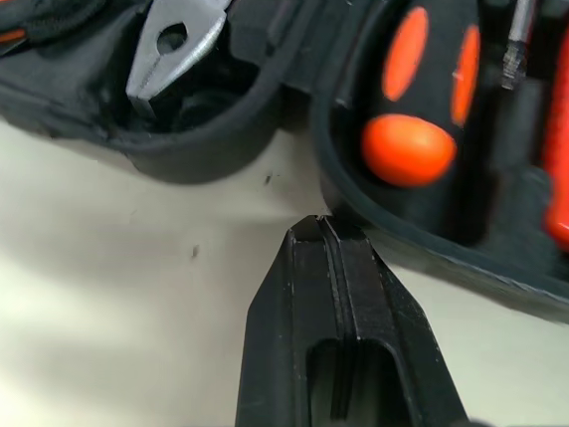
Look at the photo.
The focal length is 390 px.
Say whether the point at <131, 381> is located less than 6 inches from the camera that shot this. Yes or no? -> yes
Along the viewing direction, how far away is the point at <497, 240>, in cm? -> 8.1 centimeters
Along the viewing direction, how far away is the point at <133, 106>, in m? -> 0.100 meters
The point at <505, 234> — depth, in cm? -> 8.2 centimeters
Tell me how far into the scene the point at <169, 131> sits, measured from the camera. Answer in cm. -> 10.4 centimeters
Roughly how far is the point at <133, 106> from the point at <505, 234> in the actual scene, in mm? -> 92 millimeters
